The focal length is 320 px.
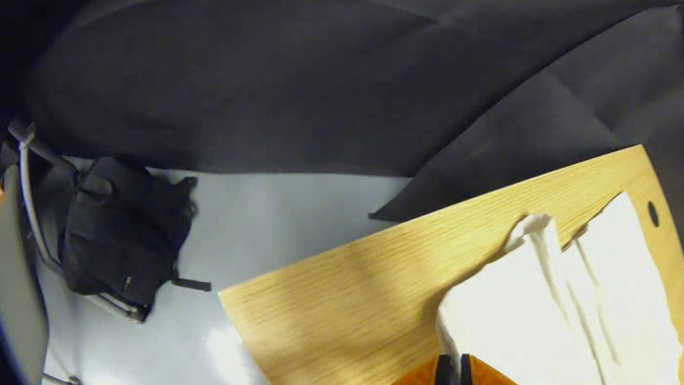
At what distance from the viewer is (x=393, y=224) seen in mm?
1050

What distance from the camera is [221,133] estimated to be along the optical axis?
72.5 cm

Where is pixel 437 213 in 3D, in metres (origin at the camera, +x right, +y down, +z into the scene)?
(0.076, 0.019, 0.243)

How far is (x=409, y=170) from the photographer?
40.51 inches

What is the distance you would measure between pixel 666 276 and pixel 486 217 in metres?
0.473

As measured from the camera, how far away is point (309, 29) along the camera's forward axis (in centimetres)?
44.8

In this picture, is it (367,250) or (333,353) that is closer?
(333,353)

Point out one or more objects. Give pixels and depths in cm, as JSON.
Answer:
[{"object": "white trousers", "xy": [572, 320], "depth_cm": 21.2}, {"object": "wooden table", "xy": [337, 310], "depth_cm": 19.0}]

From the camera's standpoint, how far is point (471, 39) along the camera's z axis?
457mm

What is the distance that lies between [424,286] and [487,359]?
7.9 centimetres

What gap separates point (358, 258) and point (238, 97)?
528 millimetres

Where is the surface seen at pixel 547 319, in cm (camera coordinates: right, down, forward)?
(17.2, 12.5, 20.6)

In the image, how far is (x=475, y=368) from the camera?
0.105 meters

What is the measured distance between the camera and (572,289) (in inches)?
8.95

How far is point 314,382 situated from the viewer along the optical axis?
165 millimetres

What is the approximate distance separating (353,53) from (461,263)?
17.77 inches

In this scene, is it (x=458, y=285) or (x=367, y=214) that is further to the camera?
(x=367, y=214)

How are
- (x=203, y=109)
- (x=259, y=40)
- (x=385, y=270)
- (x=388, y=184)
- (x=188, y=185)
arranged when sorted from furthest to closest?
1. (x=388, y=184)
2. (x=188, y=185)
3. (x=203, y=109)
4. (x=259, y=40)
5. (x=385, y=270)
